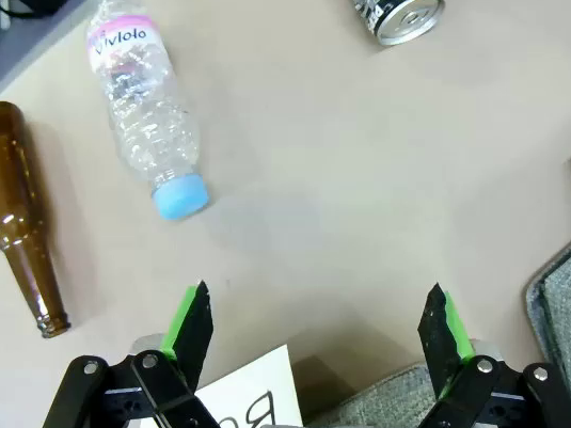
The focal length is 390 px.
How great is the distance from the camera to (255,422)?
0.190 meters

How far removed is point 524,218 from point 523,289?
4.7 cm

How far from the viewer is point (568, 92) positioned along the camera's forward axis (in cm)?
21.7

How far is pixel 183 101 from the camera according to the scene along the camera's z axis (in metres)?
0.258

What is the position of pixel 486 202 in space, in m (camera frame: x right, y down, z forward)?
(0.129, -0.007, 0.226)

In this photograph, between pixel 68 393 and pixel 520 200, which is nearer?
pixel 68 393

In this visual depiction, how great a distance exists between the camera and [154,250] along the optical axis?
26.0 centimetres

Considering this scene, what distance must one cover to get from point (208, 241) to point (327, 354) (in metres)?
0.107

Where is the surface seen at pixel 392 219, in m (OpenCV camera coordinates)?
(0.067, 0.004, 0.235)

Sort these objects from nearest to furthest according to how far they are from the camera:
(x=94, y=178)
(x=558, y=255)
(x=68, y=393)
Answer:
(x=68, y=393) < (x=558, y=255) < (x=94, y=178)

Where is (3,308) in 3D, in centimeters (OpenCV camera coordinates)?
(-26.1, 9.0, 28.5)

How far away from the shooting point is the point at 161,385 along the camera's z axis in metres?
0.086

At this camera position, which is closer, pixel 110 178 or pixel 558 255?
pixel 558 255

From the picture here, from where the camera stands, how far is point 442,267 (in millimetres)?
228

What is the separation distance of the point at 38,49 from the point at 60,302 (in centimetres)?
157.3

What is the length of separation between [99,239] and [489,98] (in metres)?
0.296

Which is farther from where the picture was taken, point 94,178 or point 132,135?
point 94,178

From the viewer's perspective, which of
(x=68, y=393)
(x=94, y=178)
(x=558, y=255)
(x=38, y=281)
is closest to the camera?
(x=68, y=393)

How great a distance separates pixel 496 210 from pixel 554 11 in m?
0.173

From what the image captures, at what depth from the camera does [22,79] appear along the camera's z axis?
0.972 feet

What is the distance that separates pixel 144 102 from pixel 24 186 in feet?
0.408

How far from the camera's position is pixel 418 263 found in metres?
0.231

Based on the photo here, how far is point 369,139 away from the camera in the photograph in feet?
0.788
